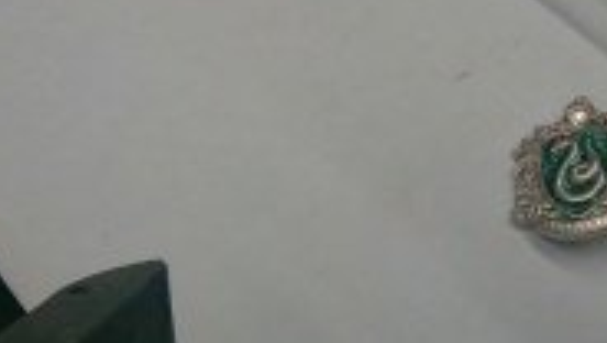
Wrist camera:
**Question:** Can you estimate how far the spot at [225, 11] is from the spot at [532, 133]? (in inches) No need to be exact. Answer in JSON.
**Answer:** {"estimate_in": 4}

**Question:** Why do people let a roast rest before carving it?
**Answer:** Resting helps the meat hold on to its juices when it's cut.

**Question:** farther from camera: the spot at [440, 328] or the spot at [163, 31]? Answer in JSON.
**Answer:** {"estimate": "spot at [163, 31]"}

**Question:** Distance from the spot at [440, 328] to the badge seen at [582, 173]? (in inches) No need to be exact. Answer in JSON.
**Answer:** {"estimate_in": 2}

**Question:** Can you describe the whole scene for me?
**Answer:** I'm looking at a mostly empty, light grey surface. A small silver crest with a green centre and a silver snake-like design is partly cut off at the right edge. Dark parts, likely of my gripper, show in the lower left corner.

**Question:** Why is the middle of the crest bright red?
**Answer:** The middle of the crest is actually green, not red.

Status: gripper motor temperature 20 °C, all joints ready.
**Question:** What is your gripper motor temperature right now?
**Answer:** It's 20 °C.

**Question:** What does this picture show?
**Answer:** It shows a pale, plain surface with a small silver and green crest at the right edge and a dark gripper part at the lower left.

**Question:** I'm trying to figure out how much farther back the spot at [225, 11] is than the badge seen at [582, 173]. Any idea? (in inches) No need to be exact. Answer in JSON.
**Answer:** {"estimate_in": 2}

